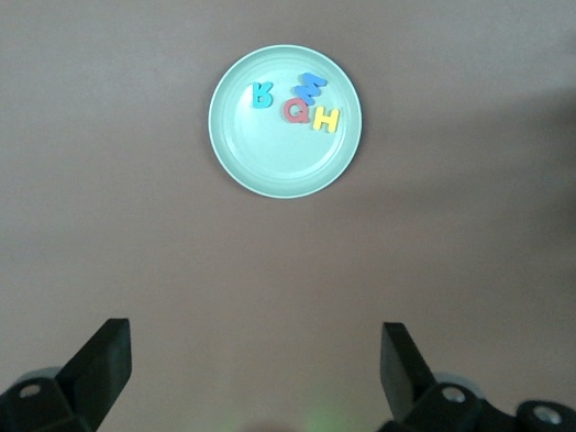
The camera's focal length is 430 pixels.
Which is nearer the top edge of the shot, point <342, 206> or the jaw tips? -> point <342, 206>
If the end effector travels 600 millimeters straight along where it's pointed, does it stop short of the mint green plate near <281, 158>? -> no
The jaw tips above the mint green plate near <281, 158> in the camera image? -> no
